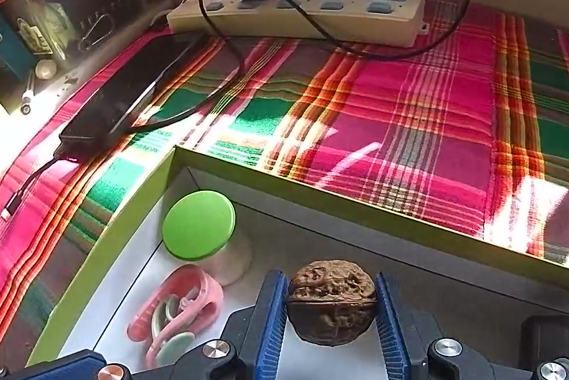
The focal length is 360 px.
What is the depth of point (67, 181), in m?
0.21
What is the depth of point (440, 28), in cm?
28.0
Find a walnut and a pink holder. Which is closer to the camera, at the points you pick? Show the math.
Walnut: at (330, 303), depth ≈ 10.3 cm
Pink holder: at (200, 311), depth ≈ 12.9 cm
Comparison: 10.3 < 12.9
Closer to the camera: walnut
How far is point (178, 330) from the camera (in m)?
0.13
